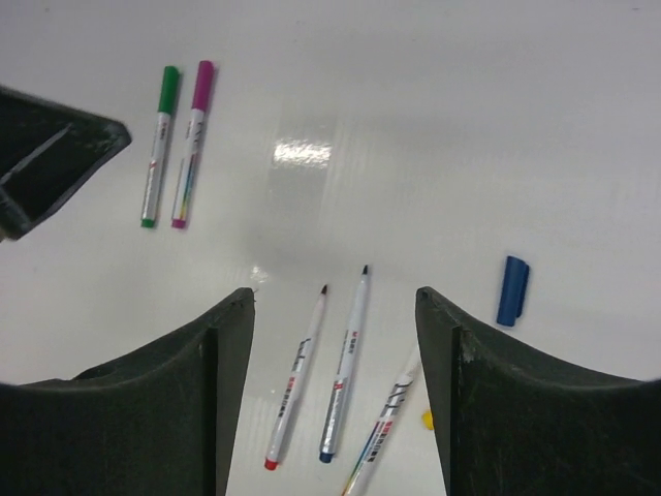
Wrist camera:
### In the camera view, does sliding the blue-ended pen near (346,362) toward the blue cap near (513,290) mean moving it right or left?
Right

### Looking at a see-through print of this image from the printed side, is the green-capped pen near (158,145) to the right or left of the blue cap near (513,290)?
Left

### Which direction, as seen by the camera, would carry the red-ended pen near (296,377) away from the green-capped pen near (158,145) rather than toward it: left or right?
Right

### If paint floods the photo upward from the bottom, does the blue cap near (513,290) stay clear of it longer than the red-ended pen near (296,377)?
Yes

